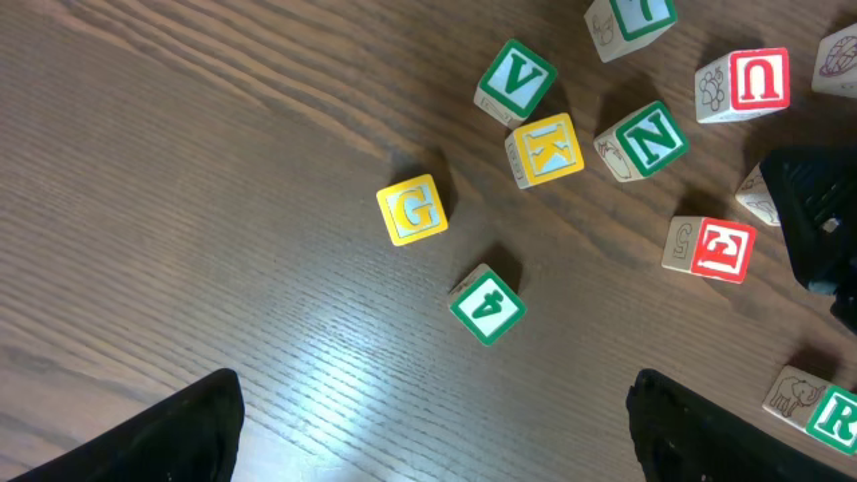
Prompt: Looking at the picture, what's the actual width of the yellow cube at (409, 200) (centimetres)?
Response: around 3.0 centimetres

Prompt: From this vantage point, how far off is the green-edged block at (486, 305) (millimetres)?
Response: around 225 millimetres

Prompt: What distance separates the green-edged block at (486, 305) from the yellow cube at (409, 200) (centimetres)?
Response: around 6.8 centimetres

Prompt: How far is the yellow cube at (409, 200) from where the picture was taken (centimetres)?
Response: around 22.2 centimetres

